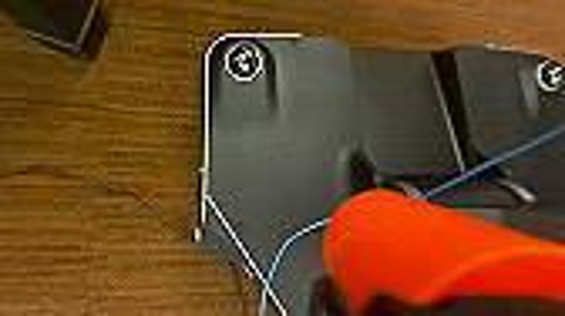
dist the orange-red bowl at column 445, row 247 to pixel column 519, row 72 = 23 in
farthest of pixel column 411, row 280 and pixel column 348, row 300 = Pixel column 348, row 300
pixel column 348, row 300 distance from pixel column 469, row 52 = 22 in
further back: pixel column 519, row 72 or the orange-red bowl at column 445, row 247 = Pixel column 519, row 72
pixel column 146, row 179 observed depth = 24 in
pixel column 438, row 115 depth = 21 in
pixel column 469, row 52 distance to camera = 21 in
